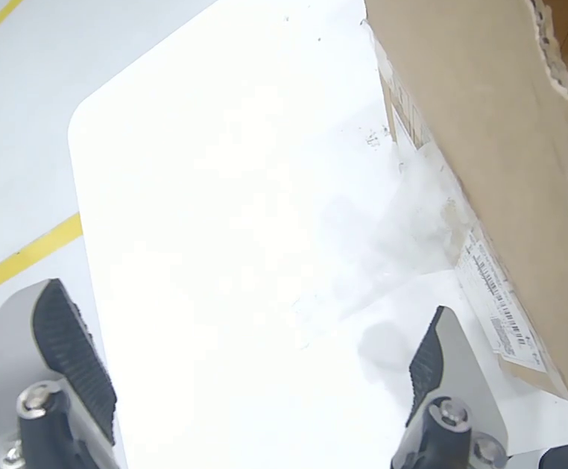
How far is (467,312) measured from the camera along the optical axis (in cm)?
31.7

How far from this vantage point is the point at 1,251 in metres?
1.447

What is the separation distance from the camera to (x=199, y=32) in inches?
19.39

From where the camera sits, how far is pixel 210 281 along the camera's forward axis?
40.9 cm

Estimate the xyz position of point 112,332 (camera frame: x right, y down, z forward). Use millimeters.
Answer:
(-225, 127, 437)

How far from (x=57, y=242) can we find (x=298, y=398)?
4.445 ft

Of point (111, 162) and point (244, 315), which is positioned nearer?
point (244, 315)

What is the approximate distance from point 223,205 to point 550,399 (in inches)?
14.34

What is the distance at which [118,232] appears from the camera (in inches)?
18.47

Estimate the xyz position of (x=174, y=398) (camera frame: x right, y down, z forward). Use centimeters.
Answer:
(-12.9, 19.3, 38.9)

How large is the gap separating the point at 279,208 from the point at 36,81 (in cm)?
175.1

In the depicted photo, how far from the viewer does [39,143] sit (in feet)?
4.888

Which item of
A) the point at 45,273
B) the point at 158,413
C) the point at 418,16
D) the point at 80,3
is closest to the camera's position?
the point at 418,16

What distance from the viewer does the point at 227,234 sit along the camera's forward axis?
416mm

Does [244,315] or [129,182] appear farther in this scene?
[129,182]

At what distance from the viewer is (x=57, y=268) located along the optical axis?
131.2 cm

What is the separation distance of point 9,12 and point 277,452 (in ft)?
7.970

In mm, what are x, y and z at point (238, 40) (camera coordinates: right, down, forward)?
(-57, -237, 468)

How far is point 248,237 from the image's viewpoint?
1.332 feet

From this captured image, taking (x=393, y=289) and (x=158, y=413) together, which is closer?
(x=393, y=289)

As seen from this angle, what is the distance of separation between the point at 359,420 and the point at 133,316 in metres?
0.297

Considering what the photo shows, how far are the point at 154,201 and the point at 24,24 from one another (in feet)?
6.331

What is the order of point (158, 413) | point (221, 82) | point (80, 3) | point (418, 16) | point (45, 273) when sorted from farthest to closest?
point (80, 3)
point (45, 273)
point (221, 82)
point (158, 413)
point (418, 16)
